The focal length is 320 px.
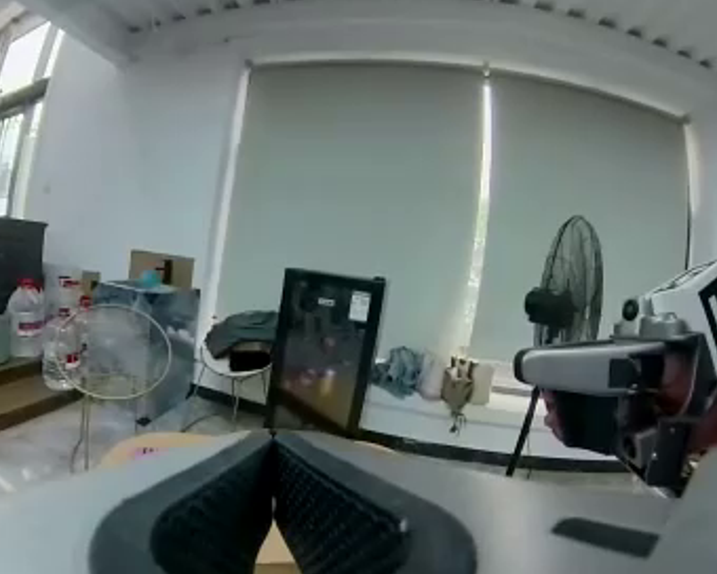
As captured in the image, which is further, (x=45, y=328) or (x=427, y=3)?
(x=427, y=3)

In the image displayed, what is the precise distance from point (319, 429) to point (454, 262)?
4.567 feet

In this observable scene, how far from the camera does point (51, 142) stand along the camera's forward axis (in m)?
2.059

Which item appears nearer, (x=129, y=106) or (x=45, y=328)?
(x=45, y=328)

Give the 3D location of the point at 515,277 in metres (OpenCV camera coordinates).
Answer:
(1.042, -0.057, 2.118)

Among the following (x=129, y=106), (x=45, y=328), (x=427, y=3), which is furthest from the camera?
(x=129, y=106)

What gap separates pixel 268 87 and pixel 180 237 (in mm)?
1350

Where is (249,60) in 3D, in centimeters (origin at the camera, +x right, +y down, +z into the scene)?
(-76.1, -180.6, 207.6)

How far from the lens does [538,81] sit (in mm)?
2037

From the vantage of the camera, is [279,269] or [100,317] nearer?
[100,317]

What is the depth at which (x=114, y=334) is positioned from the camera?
1490 millimetres

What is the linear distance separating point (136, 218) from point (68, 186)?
3.297 ft

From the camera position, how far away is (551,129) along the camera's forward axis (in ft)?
6.742

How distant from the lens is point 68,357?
1400mm

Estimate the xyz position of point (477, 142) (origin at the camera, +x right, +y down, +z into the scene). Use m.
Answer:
(0.841, -0.956, 2.087)

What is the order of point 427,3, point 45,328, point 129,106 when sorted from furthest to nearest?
point 129,106 > point 427,3 > point 45,328

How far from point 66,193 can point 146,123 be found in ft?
3.625

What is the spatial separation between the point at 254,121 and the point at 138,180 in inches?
41.08

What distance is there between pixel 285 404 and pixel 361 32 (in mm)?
2390

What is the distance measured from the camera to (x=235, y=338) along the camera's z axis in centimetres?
173.6

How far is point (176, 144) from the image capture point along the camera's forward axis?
1990mm

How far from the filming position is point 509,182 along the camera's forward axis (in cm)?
209.1

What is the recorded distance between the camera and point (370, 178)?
2125 mm
